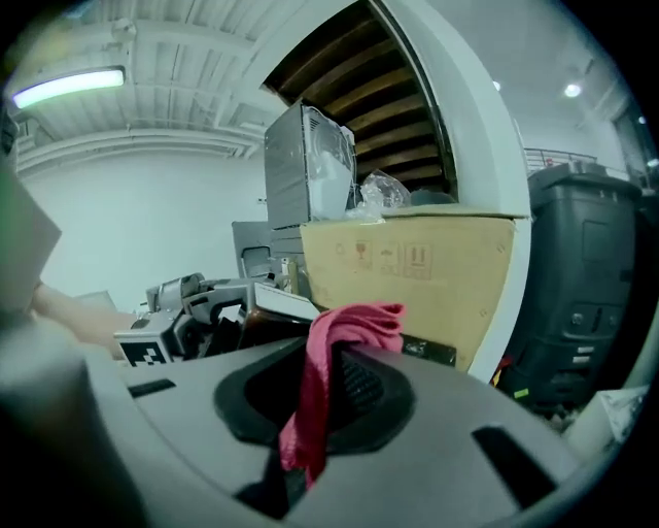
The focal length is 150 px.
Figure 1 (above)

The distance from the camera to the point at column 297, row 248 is 38.0 inches.
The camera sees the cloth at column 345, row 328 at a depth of 4.0 inches.
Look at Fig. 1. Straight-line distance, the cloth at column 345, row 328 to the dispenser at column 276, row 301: 2.2 inches.
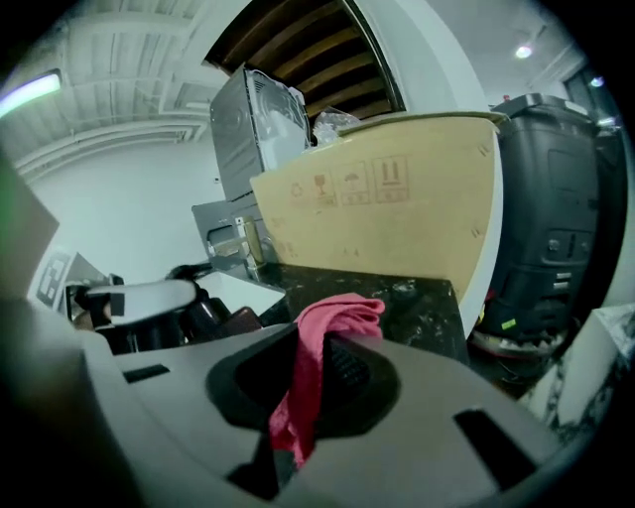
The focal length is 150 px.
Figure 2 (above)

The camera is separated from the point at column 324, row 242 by 13.0 inches.
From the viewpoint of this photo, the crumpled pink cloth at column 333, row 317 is 3.8 inches away.
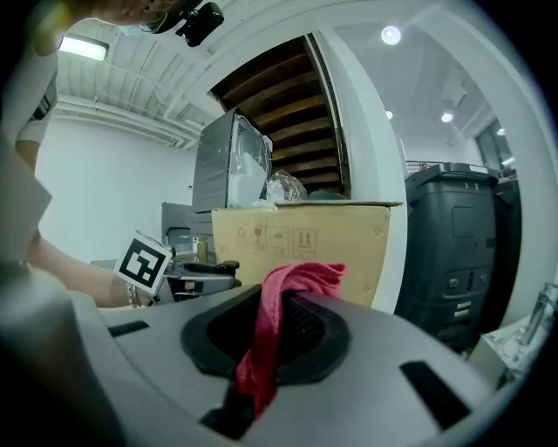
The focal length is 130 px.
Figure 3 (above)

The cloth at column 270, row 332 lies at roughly 3.2 inches from the camera.
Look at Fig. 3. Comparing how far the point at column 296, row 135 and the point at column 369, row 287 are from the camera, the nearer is the point at column 369, row 287.
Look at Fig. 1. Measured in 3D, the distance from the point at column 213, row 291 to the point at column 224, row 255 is 93.0 inches.
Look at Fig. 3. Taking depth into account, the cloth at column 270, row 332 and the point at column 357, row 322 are 2.5 inches apart.
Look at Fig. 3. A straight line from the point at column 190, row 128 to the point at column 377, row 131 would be 96.0 inches long.
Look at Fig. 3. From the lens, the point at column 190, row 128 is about 65.1 inches away.
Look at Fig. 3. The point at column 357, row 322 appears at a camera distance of 1.8 inches.
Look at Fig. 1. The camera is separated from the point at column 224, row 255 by 83.3 inches.
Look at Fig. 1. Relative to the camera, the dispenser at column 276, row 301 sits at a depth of 4.7 inches.
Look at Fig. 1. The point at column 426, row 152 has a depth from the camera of 50.8 inches.
